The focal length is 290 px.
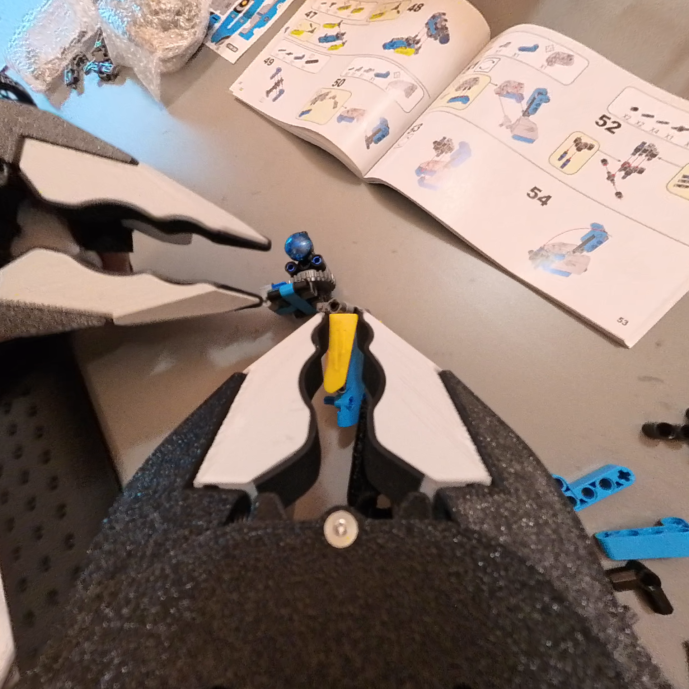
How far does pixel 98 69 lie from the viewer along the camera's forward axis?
34.2 centimetres

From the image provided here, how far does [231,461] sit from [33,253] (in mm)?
132

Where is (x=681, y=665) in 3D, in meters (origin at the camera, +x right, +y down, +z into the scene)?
(0.130, 0.124, 0.112)

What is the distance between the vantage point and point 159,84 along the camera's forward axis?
28.4cm

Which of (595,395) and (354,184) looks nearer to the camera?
(595,395)

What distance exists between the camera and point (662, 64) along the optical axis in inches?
6.49

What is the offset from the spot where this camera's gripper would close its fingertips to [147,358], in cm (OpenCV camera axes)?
(-15.5, 2.6, 7.7)

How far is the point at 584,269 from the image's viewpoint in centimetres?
15.2

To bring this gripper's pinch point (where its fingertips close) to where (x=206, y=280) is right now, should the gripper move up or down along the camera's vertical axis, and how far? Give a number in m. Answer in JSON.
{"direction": "up", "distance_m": 0.036}

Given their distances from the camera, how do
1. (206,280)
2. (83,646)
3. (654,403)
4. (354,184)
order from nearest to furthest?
1. (83,646)
2. (654,403)
3. (354,184)
4. (206,280)

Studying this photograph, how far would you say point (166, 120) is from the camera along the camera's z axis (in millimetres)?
294

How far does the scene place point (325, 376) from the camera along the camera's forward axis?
14.2 cm

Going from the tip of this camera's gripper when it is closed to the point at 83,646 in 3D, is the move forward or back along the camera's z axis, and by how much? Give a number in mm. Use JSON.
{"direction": "back", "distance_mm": 113}

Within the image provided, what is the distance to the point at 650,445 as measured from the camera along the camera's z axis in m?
0.130

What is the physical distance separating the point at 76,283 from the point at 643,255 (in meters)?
0.266

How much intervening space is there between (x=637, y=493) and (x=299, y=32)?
40.4 centimetres

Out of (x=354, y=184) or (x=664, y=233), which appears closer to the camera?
(x=664, y=233)

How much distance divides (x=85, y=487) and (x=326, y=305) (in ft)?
0.690

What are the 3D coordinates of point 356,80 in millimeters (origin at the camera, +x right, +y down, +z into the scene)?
(8, -187, 204)

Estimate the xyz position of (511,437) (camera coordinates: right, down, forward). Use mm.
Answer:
(42, 24, 73)

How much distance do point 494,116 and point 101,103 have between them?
17.13 inches

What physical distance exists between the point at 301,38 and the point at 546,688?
386mm

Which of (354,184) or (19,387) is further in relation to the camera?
(19,387)

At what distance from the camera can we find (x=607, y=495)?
12.4 cm

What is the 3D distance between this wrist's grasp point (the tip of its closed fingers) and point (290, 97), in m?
0.213

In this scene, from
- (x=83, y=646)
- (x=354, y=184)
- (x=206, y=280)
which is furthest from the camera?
(x=206, y=280)

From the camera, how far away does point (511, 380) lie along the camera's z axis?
0.498 feet
